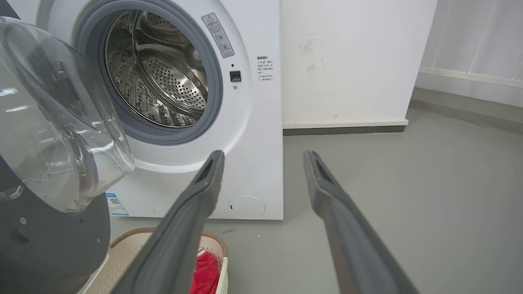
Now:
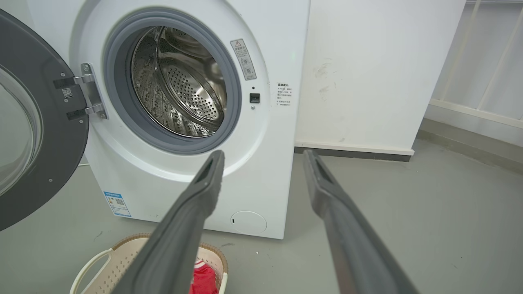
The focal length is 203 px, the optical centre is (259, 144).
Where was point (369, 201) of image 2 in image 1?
[366, 174]
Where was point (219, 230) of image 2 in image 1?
[218, 218]
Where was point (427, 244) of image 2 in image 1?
[427, 210]
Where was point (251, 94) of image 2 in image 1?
[231, 73]
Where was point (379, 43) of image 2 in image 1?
[363, 11]
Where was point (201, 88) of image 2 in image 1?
[185, 78]
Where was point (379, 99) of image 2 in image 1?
[368, 71]
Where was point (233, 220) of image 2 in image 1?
[230, 206]
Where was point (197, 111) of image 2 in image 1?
[183, 102]
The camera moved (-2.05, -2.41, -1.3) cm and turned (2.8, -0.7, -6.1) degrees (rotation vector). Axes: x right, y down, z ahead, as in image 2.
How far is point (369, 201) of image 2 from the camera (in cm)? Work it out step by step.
Same point in image 1: (366, 174)
Lens distortion: small
Without the rotation = (366, 174) rotated by (-2.8, 0.7, 6.1) degrees = (366, 196)
Parallax in y = 196 - 201 = -5 px, too small to triangulate
Estimated depth ≈ 83.3 cm
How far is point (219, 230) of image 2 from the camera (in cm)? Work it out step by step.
Same point in image 1: (218, 218)
Lens distortion: small
Without the rotation = (218, 218) rotated by (-2.8, 0.7, 6.1) degrees = (212, 224)
Parallax in x = 212 - 219 = -7 px, too small to triangulate
Estimated depth ≈ 69.6 cm
